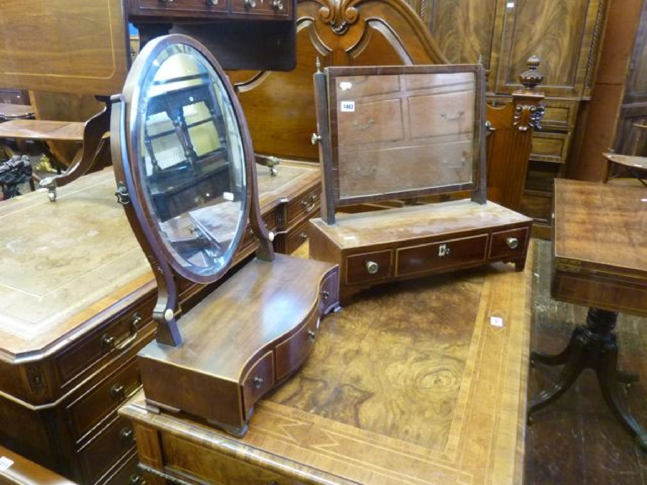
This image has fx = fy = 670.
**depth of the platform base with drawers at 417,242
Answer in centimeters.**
147 cm

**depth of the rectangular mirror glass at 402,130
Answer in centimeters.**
156 cm

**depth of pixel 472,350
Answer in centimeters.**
132 cm

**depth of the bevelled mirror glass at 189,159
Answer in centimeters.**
123 cm

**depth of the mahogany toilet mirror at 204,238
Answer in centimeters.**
125 cm

